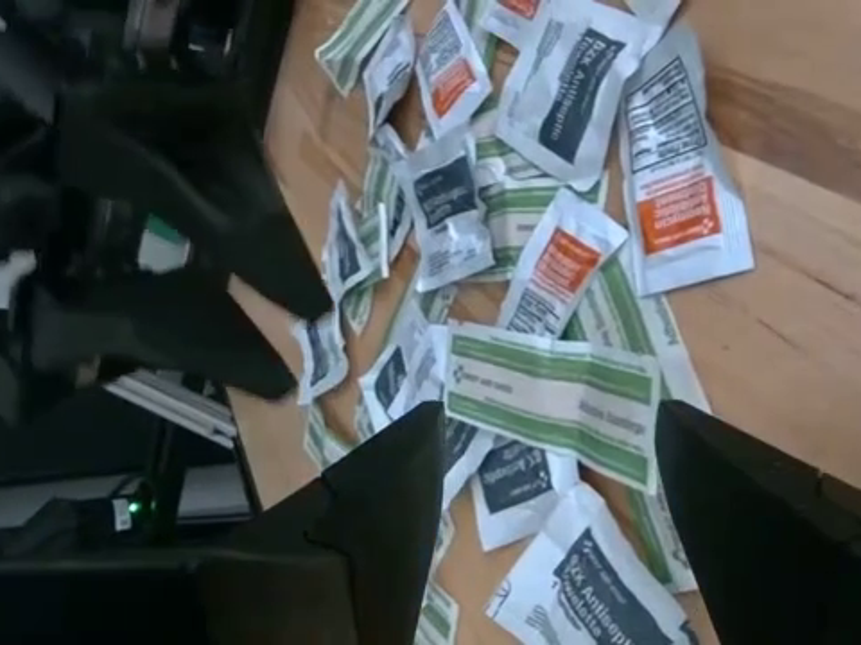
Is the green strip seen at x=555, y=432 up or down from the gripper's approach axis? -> Down
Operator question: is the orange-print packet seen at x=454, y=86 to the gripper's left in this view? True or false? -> True
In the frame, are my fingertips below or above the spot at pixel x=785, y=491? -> Above
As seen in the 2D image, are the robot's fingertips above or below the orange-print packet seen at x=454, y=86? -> Below
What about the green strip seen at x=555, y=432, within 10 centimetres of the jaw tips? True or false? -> True
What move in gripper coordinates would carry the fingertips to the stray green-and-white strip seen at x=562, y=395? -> Right: 0.7 centimetres; down: 2.5 centimetres; forward: 5.7 centimetres
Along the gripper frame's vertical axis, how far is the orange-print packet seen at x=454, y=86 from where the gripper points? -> Up: 6.2 centimetres
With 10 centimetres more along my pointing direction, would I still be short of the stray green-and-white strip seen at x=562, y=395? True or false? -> False
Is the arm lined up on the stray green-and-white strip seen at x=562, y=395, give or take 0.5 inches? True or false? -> False
